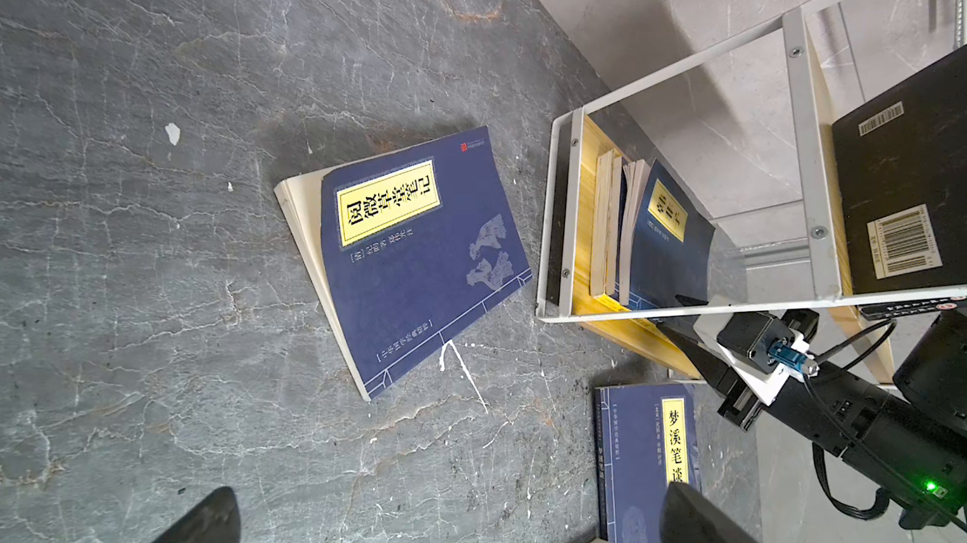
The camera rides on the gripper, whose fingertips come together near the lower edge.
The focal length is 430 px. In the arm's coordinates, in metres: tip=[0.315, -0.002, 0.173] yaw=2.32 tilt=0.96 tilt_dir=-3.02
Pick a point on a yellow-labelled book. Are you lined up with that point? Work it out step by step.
Yellow-labelled book: pixel (417, 254)
Spot straight below the gripper: (239, 449)
Offset right in the image ≈ 0.097 m
Offset up in the image ≈ 0.112 m
Image right, in the arm's axes = (cos(yaw), sin(yaw)) = (cos(2.32), sin(2.32)) = (-0.681, 0.732)
Image up, in the arm's axes = (-sin(yaw), cos(yaw)) = (-0.732, -0.681)
Move = offset right · image right + offset up · image up = 0.097 · (-0.681, 0.732) + 0.112 · (-0.732, -0.681) = (-0.148, -0.005) m
Goal = tip + move = (0.315, -0.002) + (-0.148, -0.005) = (0.167, -0.007) m
Length of the move = √((-0.148)² + (-0.005)²) = 0.148 m
Lined up (within 0.02 m)? 0.148 ≥ 0.02, so no
